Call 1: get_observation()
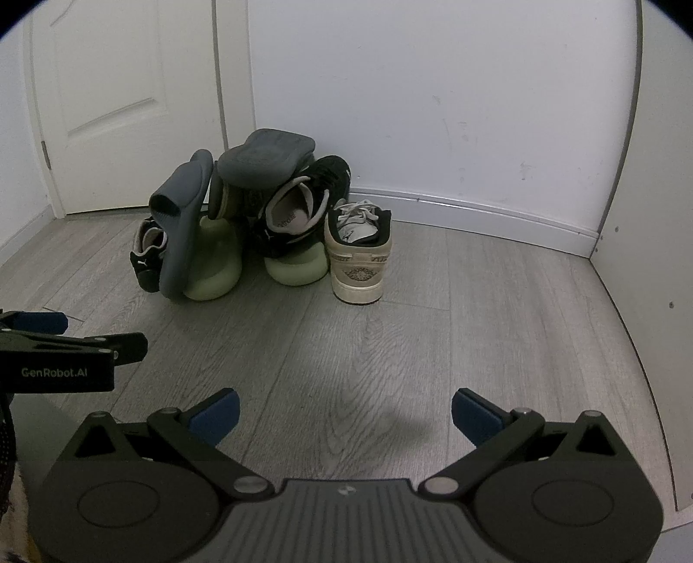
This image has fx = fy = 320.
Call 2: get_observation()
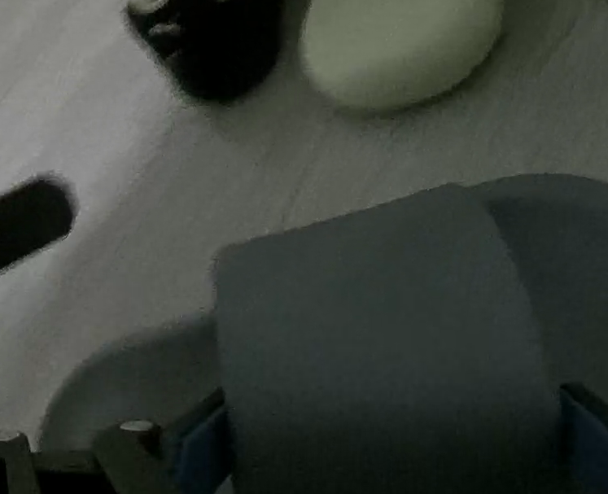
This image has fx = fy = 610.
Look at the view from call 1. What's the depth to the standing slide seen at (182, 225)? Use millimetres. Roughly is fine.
about 404 millimeters

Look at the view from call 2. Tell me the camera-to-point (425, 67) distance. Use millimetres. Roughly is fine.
about 234 millimeters

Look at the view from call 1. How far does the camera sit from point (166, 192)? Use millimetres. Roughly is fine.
about 402 millimeters

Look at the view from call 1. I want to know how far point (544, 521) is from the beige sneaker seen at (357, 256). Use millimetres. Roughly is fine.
about 375 millimeters

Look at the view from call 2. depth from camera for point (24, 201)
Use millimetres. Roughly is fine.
about 142 millimeters

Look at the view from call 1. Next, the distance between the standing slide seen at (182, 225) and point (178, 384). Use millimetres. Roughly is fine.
about 221 millimeters

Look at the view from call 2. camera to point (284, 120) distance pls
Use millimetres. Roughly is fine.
about 293 millimeters

